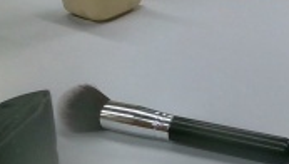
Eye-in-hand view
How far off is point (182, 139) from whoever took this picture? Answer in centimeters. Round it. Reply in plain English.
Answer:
The z-distance from the camera to point (182, 139) is 23 centimeters.
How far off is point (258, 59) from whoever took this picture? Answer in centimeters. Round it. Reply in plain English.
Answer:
The z-distance from the camera to point (258, 59) is 32 centimeters.
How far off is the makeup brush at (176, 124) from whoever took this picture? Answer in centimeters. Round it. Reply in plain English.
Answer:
The z-distance from the camera to the makeup brush at (176, 124) is 24 centimeters.
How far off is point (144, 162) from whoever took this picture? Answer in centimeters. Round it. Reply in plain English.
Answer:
The z-distance from the camera to point (144, 162) is 23 centimeters.
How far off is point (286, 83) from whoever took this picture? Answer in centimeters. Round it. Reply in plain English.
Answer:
The z-distance from the camera to point (286, 83) is 29 centimeters.
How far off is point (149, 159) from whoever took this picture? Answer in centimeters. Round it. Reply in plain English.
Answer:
The z-distance from the camera to point (149, 159) is 23 centimeters.
